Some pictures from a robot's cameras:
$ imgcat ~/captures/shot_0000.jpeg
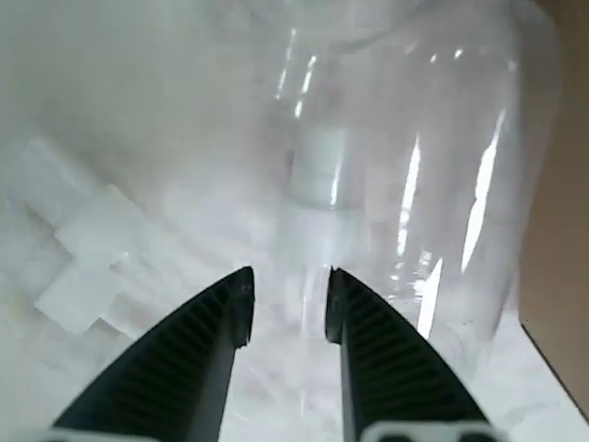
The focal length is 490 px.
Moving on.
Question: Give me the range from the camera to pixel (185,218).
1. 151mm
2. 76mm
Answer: 1

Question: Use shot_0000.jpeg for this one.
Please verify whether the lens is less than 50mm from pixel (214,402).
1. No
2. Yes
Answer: 1

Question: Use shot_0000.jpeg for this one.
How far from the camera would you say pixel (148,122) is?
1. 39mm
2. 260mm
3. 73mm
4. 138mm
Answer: 4

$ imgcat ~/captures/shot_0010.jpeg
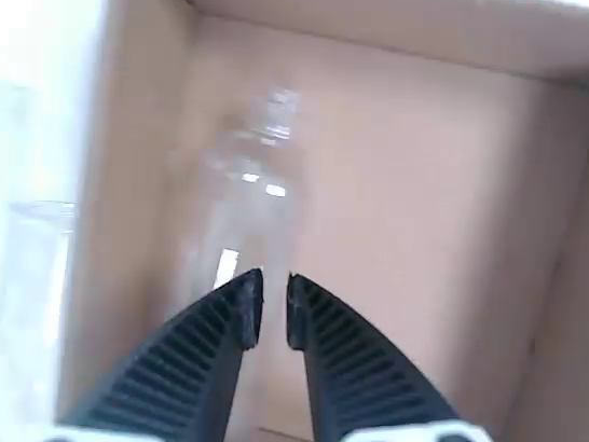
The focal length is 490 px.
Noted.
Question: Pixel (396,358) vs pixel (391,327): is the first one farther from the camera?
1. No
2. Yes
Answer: 1

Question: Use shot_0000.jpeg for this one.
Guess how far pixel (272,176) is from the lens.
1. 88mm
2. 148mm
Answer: 2

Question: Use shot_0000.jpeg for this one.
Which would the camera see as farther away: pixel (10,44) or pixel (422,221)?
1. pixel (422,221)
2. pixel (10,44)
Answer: 1

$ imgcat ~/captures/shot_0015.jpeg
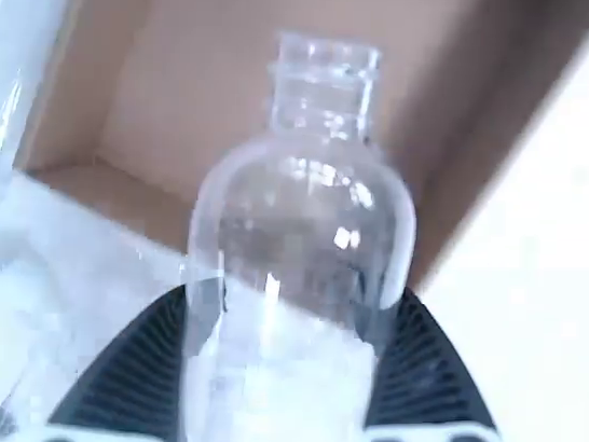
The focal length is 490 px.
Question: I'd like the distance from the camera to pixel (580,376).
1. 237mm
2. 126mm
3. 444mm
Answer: 1

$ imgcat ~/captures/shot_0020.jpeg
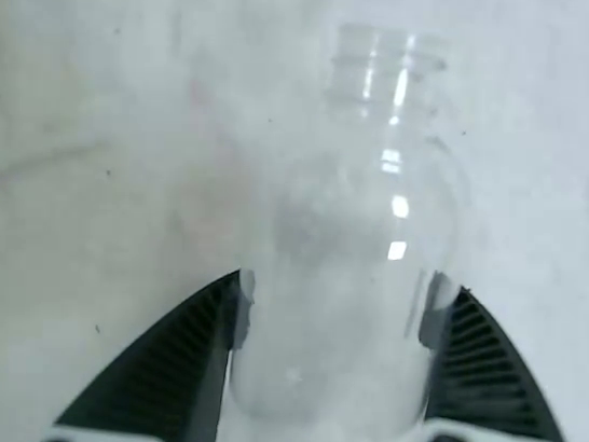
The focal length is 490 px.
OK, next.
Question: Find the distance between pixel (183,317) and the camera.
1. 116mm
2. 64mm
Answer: 1

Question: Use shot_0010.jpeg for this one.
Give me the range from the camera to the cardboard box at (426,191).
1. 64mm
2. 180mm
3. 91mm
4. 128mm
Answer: 2

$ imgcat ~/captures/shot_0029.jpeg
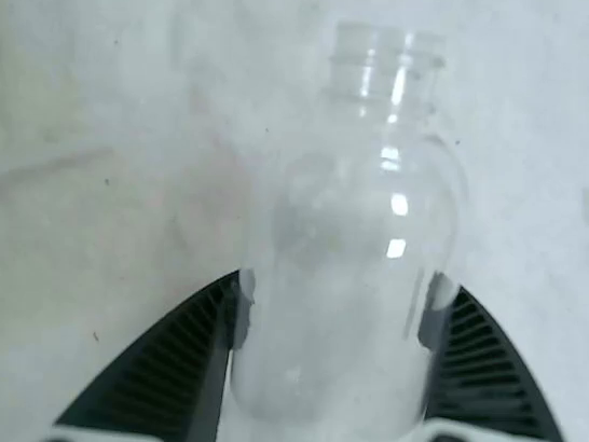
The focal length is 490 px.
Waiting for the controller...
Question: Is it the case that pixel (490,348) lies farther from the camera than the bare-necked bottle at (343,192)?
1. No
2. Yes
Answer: 1

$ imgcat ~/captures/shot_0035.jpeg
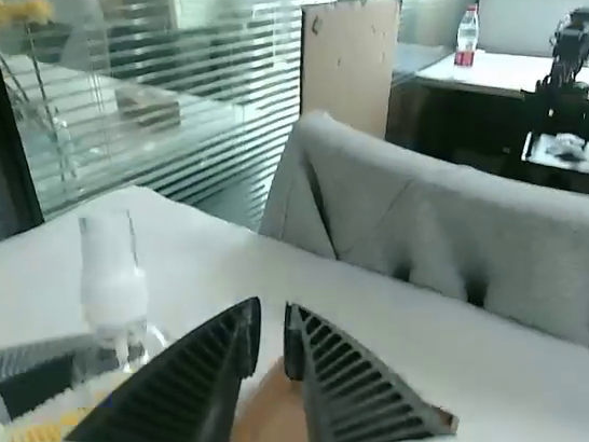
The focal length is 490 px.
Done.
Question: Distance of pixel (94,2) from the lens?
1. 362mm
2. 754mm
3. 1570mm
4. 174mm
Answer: 2

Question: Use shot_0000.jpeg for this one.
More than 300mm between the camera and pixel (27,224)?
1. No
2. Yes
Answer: 1

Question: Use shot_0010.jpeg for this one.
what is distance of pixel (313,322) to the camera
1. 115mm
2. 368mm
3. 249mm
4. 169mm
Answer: 1

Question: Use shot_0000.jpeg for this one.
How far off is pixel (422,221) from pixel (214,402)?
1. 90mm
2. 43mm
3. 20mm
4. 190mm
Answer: 1

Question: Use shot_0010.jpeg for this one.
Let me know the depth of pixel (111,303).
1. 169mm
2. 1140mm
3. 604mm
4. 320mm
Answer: 1

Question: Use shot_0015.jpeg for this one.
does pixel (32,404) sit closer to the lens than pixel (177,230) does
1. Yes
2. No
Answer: 2

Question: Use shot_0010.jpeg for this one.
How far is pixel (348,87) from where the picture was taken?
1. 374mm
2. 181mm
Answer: 2

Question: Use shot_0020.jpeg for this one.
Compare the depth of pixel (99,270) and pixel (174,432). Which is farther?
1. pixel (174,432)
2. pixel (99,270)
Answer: 2

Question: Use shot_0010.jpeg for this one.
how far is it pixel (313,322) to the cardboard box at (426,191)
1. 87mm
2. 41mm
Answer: 1

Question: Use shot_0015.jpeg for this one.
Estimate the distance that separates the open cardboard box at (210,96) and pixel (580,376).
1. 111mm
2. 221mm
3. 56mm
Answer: 2

